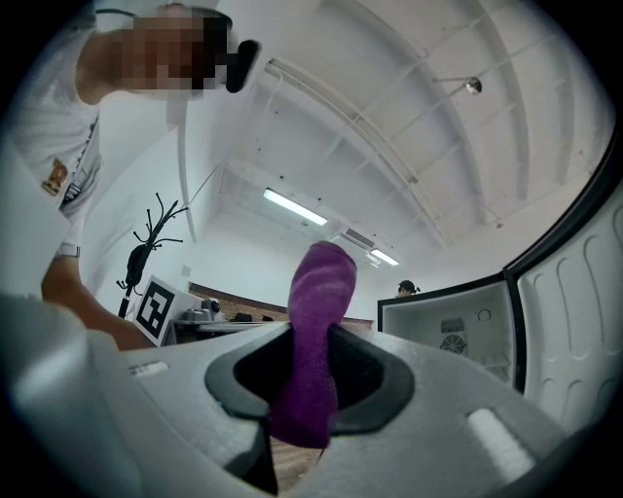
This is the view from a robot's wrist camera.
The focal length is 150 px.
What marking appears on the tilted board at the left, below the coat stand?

The board bears a blocky black and white square pattern resembling a fiducial marker.

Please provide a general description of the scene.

A gripper holds a soft-looking purple object in the centre of a white-walled room with ceiling lights. An open appliance with a pale interior stands on the right, while a person in a white shirt, a black coat stand and a board with a black and white marker are on the left.

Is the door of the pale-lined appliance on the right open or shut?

The door of the appliance is open.

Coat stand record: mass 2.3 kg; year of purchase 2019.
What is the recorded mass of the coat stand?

2.3 kg

Give me the depth of the surface at (x=265, y=319).

The depth is 2.49 m.

